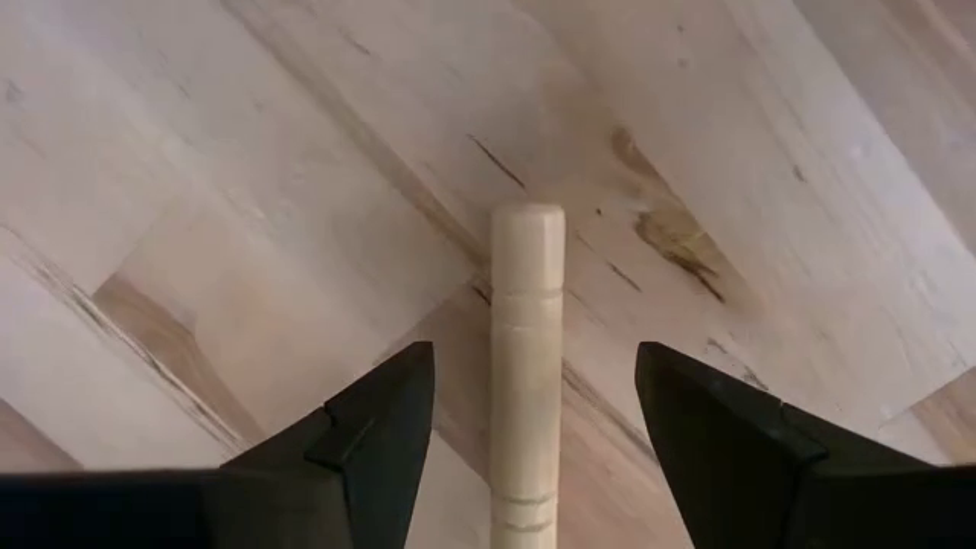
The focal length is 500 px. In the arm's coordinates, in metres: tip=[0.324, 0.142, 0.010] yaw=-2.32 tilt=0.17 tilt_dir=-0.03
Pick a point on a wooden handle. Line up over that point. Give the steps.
Wooden handle: pixel (526, 223)
Where the gripper would land: (545, 355)
Offset right in the picture: about -0.005 m
Offset up in the picture: about 0.028 m
Picture right, in the arm's axes = (cos(yaw), sin(yaw)) = (cos(-2.32), sin(-2.32)) = (-0.681, -0.732)
Picture up, in the arm's axes = (-sin(yaw), cos(yaw)) = (0.732, -0.681)
Move = offset right * picture right + offset up * picture up = -0.005 * (-0.681, -0.732) + 0.028 * (0.732, -0.681) = (0.024, -0.015) m
Goal = tip + move = (0.324, 0.142) + (0.024, -0.015) = (0.348, 0.127) m
Length of the move = sqrt(0.024^2 + (-0.015)^2) = 0.028 m
Already lined up (within 0.02 m)? 0.028 >= 0.02, so no
